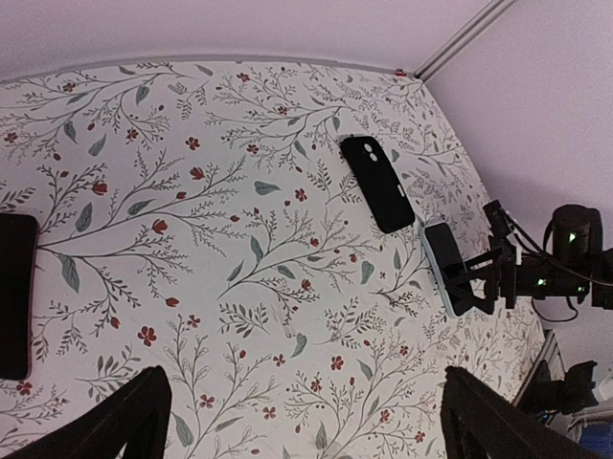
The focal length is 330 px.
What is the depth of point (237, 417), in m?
0.262
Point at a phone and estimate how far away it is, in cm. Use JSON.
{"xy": [381, 188], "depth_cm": 46.4}
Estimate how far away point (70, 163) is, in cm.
26.9
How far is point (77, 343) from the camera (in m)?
0.220
